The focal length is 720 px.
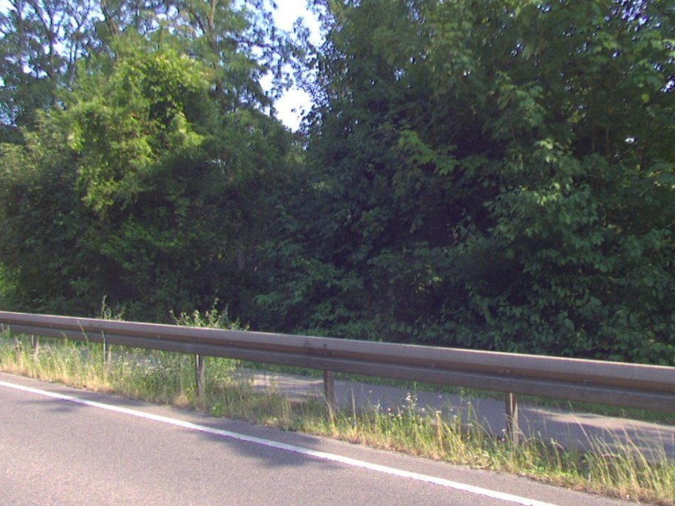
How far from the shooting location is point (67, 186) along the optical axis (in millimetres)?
16911

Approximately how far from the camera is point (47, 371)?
974cm

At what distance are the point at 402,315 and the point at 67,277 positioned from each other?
8.94m

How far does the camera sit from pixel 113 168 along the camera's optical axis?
1452 centimetres

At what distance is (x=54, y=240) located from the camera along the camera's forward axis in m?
17.9

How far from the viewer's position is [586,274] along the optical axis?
9226 mm

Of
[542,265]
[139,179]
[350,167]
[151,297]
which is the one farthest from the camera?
[151,297]

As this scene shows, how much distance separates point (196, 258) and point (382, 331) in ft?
21.8

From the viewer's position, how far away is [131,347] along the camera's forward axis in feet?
29.4

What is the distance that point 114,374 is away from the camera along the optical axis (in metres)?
9.06

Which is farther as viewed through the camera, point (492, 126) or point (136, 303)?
point (136, 303)

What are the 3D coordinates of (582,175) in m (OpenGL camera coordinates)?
(3.15, 0.97, -9.32)

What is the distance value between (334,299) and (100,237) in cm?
574

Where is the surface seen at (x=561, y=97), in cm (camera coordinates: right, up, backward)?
(294, 199, -948)

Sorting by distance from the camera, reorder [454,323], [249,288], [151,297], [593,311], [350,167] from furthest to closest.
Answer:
[249,288], [151,297], [350,167], [454,323], [593,311]

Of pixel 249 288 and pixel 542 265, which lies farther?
pixel 249 288

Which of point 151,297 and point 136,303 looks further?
point 136,303

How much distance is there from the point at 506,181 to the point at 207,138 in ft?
19.1

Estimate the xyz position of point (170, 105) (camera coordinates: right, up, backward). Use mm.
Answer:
(-3488, 2988, -14899)

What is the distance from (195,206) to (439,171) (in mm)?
5866

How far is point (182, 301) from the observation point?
15.5 meters

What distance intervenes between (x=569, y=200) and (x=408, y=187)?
324 cm

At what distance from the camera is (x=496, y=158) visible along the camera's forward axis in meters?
9.75
